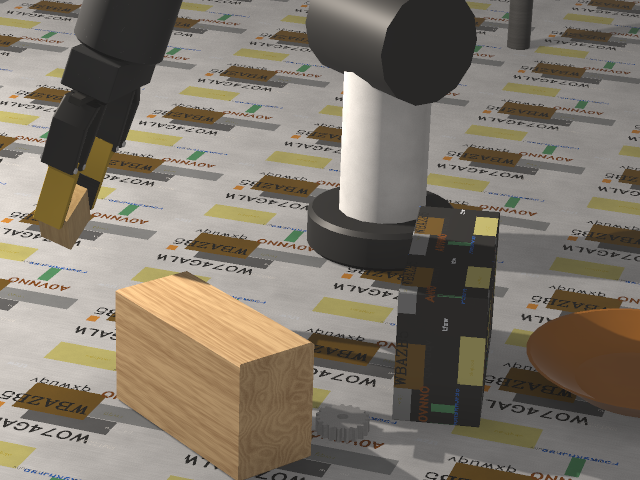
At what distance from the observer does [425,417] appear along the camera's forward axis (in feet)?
4.510

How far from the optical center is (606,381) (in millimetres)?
1440

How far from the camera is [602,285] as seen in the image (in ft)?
5.320

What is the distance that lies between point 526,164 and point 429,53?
0.351 m

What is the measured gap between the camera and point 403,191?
163.7 cm

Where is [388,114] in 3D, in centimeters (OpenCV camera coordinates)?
(5.8, -10.7, 160.7)

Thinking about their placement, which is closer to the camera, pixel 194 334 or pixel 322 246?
pixel 194 334

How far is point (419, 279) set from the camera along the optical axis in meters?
1.362

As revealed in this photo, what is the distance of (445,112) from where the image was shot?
2048 mm

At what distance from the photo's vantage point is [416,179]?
1.641 meters

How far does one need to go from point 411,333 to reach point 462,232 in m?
0.130

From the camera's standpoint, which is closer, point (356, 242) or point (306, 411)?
point (306, 411)

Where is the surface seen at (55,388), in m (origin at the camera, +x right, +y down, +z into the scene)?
(-0.198, 0.111, 1.410)

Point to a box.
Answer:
(445, 317)

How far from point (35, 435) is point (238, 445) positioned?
0.530 feet

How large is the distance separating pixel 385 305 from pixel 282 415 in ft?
0.969

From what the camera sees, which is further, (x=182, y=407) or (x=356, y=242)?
(x=356, y=242)

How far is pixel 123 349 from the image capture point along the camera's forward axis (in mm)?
1372
